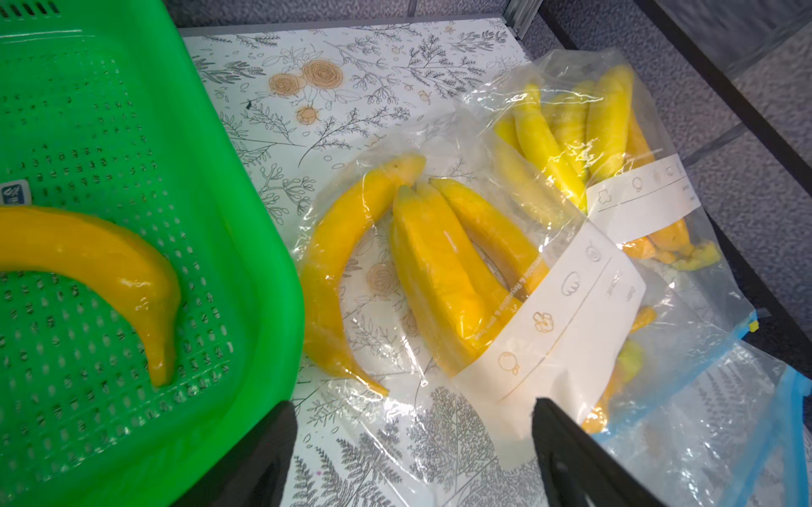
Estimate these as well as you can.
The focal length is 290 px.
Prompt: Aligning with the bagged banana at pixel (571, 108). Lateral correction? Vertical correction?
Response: 14.7 cm to the right, 7.9 cm up

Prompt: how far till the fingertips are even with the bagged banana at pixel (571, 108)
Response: about 22.6 cm

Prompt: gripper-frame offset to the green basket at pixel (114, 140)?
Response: 21.5 cm to the left, 6.2 cm up, 15.7 cm forward

